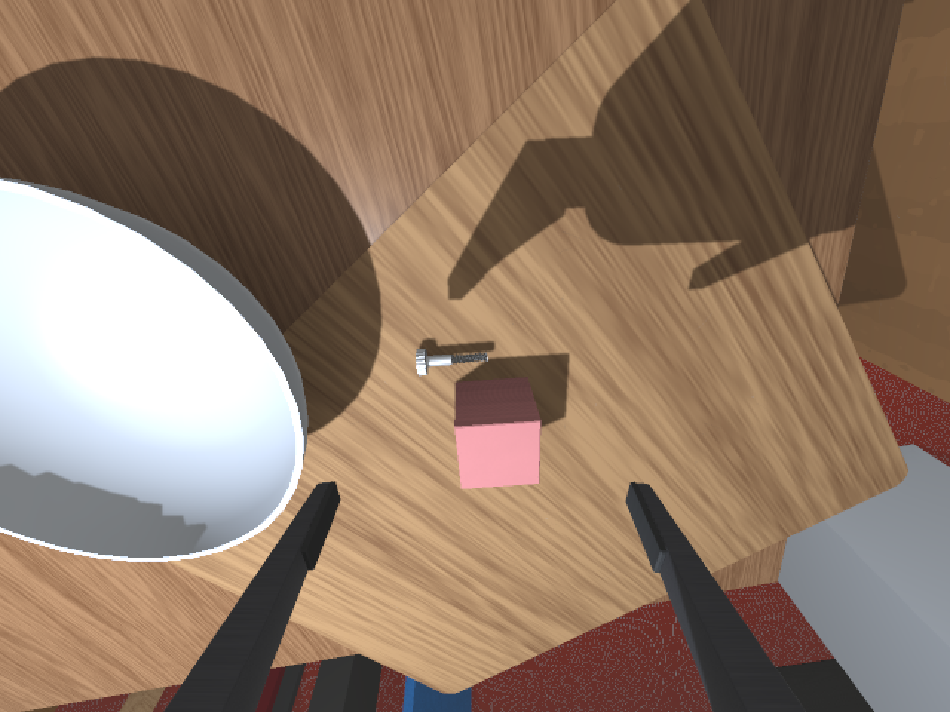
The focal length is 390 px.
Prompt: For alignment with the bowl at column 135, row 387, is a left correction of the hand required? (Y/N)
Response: Y

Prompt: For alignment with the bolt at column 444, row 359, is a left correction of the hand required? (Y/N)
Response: Y

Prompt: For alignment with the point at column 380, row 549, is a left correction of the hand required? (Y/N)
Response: Y

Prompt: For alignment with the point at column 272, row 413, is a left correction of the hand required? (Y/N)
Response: Y

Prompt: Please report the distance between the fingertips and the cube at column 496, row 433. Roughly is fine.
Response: 6 centimeters

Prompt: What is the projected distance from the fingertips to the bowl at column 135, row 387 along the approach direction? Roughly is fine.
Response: 8 centimeters

